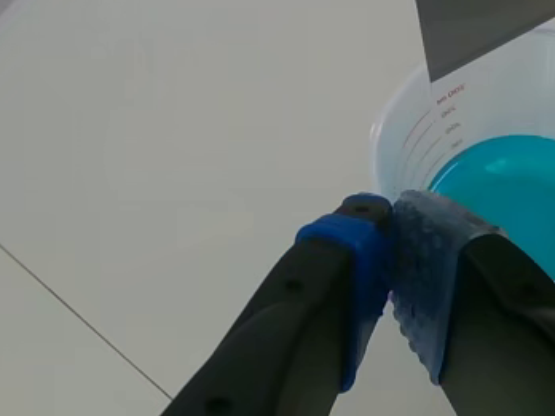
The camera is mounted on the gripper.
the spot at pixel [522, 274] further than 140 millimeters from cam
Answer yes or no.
No
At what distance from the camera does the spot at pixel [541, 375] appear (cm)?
7.7 centimeters
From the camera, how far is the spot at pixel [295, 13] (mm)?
355 millimeters
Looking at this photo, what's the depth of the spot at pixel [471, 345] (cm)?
9.8 centimeters
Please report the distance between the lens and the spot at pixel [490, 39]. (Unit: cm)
17.2 centimeters
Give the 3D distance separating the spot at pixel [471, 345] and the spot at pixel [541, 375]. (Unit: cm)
2.1 centimeters
